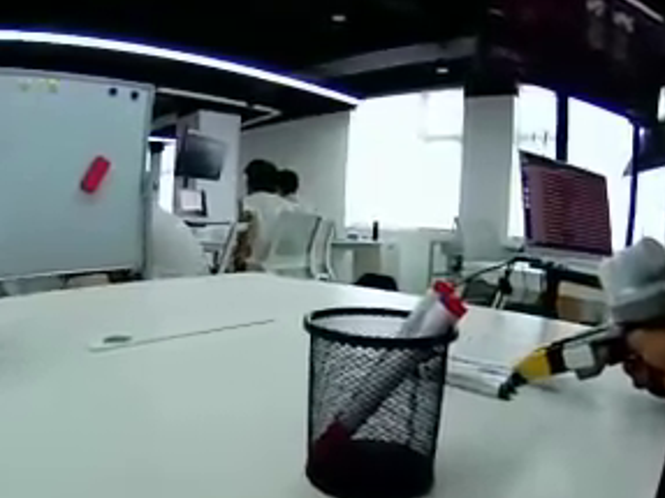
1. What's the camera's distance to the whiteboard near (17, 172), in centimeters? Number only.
116.1
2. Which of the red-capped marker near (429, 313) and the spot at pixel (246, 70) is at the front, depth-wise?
red-capped marker near (429, 313)
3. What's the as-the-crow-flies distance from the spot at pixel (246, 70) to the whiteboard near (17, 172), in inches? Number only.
158.6
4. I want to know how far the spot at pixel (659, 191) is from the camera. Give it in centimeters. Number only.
370.8
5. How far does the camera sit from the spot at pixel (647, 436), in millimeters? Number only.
339
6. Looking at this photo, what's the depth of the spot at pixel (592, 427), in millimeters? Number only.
361
